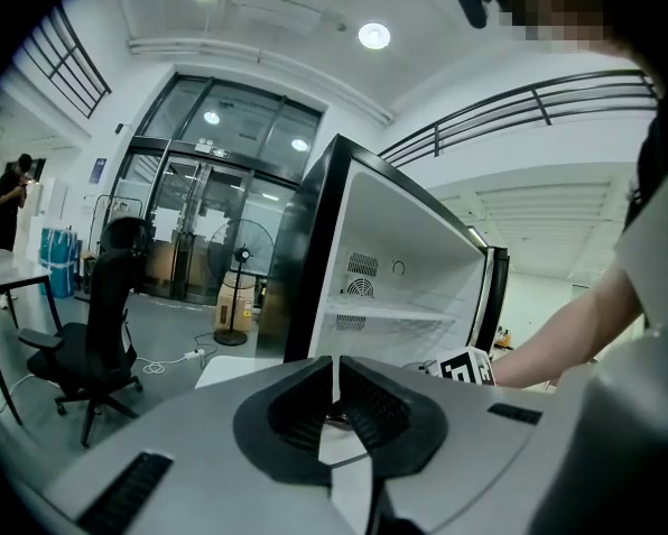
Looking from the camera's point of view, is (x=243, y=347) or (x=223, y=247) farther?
(x=223, y=247)

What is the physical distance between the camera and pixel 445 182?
1.731 metres

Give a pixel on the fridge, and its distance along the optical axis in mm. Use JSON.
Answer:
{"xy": [393, 277], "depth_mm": 483}

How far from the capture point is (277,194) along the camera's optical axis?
10.073ft

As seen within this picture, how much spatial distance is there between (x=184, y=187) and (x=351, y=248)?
11.675 ft

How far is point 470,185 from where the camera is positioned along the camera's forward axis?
156.9 cm

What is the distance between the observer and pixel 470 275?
347 millimetres

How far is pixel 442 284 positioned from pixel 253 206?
3306 mm

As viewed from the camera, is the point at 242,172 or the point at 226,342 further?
the point at 242,172

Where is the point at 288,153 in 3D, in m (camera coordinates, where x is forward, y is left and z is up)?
(3.041, 0.927, 2.353)

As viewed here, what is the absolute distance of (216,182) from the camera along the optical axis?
99.48 inches

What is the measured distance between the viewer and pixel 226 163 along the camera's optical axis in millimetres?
2516

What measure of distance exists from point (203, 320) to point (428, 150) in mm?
4388

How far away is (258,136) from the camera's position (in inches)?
107.92

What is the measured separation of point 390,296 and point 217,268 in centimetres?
315.1

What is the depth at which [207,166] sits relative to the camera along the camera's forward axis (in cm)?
238.7

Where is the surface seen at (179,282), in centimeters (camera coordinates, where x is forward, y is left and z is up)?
(243.6, 279.2, -25.4)

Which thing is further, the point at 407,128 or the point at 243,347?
the point at 407,128
